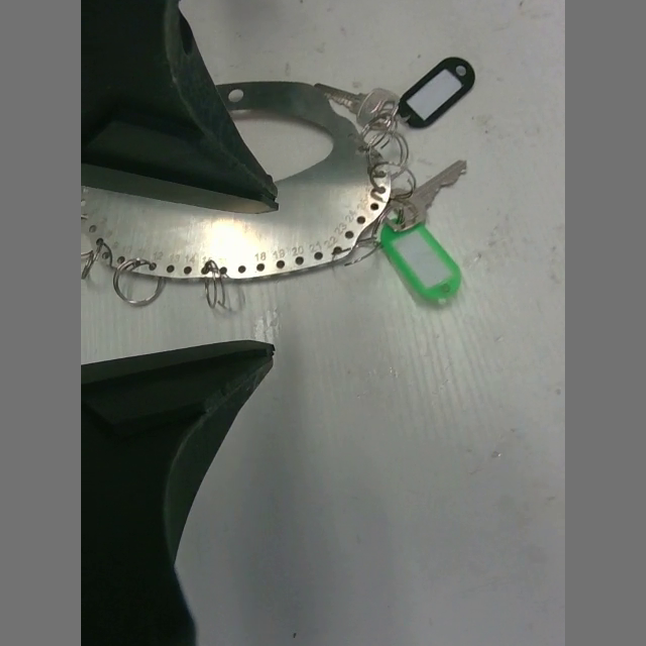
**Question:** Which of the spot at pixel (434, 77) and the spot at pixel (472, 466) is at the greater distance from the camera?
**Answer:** the spot at pixel (434, 77)

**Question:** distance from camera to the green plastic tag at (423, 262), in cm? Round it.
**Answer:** 20 centimeters

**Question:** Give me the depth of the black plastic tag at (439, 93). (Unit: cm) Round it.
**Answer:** 22 centimeters

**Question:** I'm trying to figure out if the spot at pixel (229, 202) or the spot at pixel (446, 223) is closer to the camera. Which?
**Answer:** the spot at pixel (229, 202)

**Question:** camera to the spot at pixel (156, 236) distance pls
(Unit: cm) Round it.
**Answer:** 23 centimeters

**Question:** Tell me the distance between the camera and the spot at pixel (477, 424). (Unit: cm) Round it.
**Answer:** 18 centimeters

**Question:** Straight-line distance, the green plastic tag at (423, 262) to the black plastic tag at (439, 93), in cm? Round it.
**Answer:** 10 centimeters

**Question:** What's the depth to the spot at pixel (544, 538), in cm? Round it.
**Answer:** 17 centimeters

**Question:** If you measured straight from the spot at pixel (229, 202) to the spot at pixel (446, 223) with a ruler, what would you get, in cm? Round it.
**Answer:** 12 centimeters

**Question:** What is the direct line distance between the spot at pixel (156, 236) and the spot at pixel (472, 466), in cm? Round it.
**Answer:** 19 centimeters

